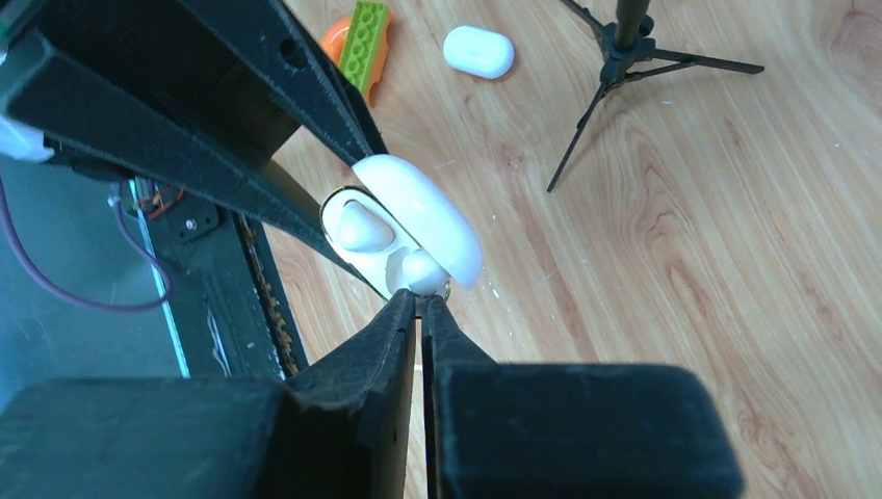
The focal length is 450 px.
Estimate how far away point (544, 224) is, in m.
0.401
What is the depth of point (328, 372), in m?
0.081
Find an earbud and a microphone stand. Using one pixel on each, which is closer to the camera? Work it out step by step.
Earbud: pixel (365, 236), depth ≈ 14.0 cm
Microphone stand: pixel (626, 46), depth ≈ 31.0 cm
Depths: 14.0 < 31.0
Closer to the camera: earbud
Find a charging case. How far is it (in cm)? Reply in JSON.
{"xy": [403, 202], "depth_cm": 13.0}
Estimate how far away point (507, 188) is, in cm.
41.3
